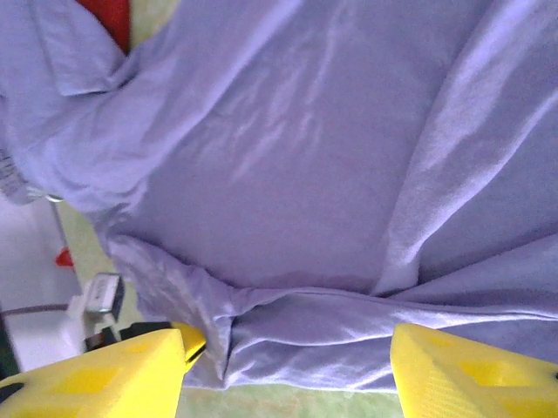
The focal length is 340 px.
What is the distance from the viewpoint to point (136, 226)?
1.296 ft

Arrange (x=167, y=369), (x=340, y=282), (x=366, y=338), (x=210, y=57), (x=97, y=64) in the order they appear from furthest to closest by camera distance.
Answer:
(x=97, y=64)
(x=210, y=57)
(x=340, y=282)
(x=366, y=338)
(x=167, y=369)

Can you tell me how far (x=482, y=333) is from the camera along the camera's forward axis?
0.19 metres

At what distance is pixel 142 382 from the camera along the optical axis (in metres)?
0.07

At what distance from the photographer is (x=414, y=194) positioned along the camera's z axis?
0.617 feet

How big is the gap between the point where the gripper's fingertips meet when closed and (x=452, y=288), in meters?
0.14

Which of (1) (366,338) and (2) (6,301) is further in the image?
(2) (6,301)

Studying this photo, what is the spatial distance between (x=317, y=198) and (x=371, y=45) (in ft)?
0.34

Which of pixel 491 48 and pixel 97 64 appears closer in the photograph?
pixel 491 48

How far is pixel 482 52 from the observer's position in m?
0.17

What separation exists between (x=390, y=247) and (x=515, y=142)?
0.09 meters

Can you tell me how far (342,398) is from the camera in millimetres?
271

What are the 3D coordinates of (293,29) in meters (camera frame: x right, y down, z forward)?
(0.008, -0.123, 0.229)

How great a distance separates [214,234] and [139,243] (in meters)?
0.11

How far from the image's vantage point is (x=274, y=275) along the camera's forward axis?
0.29 metres

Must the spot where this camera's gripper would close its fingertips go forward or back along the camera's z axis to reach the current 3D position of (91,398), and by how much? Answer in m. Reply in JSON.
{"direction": "back", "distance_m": 0.034}

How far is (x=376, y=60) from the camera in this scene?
0.659 feet

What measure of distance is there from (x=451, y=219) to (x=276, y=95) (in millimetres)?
145

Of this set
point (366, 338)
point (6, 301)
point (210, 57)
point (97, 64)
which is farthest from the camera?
point (6, 301)

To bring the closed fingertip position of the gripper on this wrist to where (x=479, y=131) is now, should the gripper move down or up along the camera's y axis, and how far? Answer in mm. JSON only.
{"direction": "up", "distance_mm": 77}

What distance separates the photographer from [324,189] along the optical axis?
240 millimetres

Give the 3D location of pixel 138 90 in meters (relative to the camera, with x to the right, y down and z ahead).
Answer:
(-0.128, -0.107, 0.301)

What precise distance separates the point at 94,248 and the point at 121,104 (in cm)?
27.6

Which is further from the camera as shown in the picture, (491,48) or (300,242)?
(300,242)

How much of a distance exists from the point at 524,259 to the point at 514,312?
1.10 inches

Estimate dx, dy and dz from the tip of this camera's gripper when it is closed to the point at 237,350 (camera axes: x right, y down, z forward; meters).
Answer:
(-0.040, 0.088, 0.206)

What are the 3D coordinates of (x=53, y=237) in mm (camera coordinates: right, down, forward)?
(-406, 50, 599)
